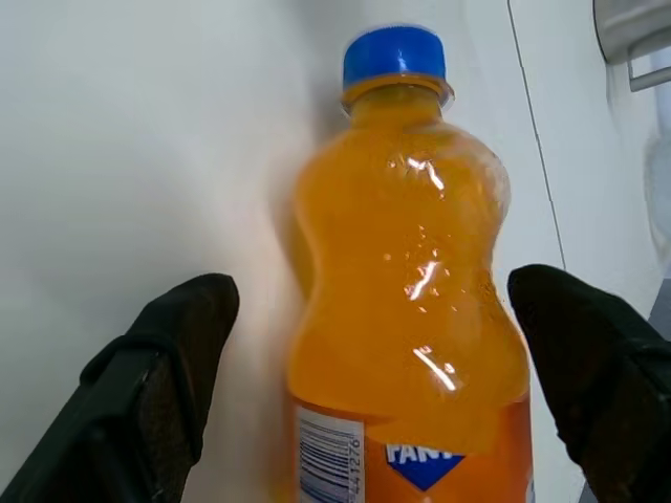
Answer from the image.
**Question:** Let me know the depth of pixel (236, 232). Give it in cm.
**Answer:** 11.3

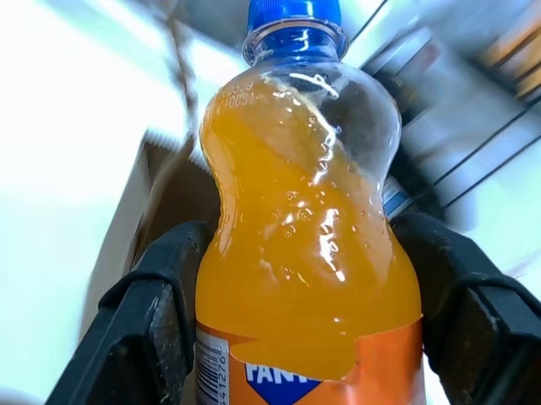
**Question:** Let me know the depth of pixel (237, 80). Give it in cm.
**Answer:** 9.1

